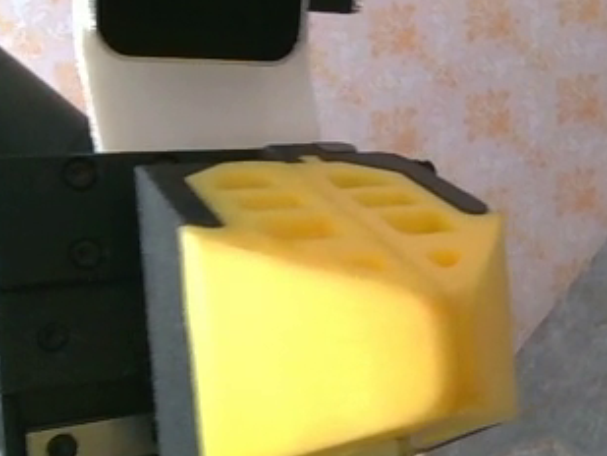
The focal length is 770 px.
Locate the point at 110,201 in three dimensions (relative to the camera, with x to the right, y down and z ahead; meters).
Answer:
(-0.036, -0.005, 0.150)

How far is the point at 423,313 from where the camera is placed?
0.275 feet

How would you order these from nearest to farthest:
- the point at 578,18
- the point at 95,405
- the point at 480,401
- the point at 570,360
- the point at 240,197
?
the point at 480,401, the point at 240,197, the point at 95,405, the point at 570,360, the point at 578,18

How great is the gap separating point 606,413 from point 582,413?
2.8 centimetres

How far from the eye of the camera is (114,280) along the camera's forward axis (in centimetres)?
15.1

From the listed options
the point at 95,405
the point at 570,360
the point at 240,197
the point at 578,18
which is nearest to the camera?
the point at 240,197

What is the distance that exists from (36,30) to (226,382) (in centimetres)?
65.4

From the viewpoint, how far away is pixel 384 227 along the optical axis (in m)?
0.11

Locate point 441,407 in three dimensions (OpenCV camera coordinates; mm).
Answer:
(15, 20, 83)

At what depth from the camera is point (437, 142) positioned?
2.419 ft

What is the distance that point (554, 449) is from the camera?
22.99 inches

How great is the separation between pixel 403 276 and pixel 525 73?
693 mm

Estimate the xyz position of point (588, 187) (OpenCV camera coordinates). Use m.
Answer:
(0.291, -0.041, 0.757)

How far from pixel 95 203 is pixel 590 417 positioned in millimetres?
518

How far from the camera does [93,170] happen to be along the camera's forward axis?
0.15 m

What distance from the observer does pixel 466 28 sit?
2.365 feet

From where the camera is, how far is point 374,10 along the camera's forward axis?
2.331 feet

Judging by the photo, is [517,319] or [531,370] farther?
[517,319]

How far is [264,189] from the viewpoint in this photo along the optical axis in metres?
0.13

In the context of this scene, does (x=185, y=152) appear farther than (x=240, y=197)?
Yes

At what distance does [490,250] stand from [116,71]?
92mm

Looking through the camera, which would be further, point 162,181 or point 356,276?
point 162,181

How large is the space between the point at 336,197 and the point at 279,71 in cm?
5.5
